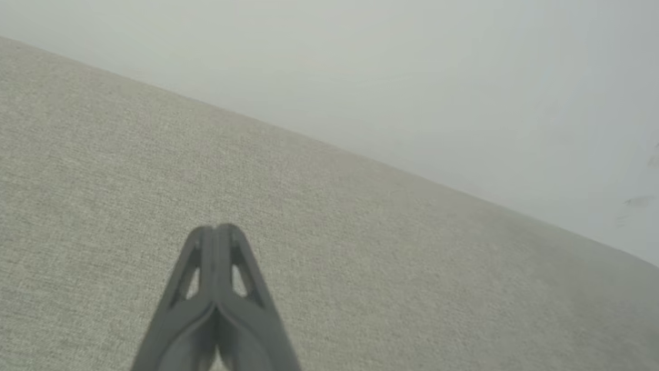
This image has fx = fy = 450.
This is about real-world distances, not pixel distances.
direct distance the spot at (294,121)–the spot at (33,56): 0.372 meters
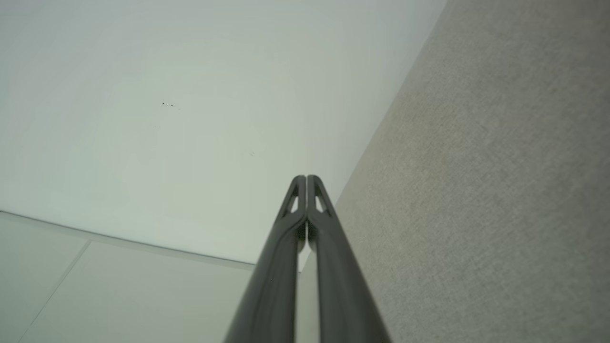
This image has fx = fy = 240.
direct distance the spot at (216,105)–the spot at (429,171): 0.578 meters
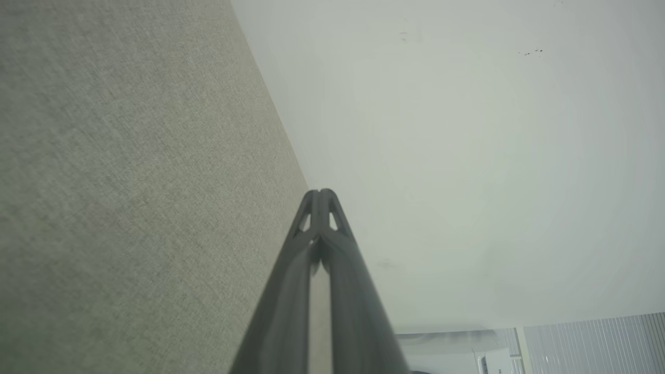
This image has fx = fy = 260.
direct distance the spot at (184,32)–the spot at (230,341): 0.272 meters
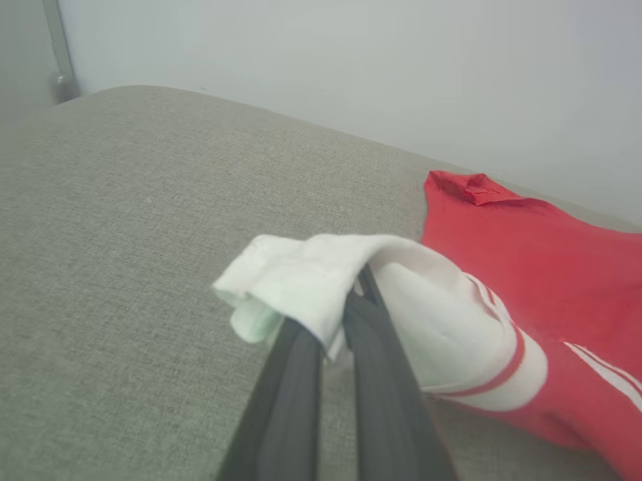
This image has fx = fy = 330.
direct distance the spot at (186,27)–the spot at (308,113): 0.259 meters
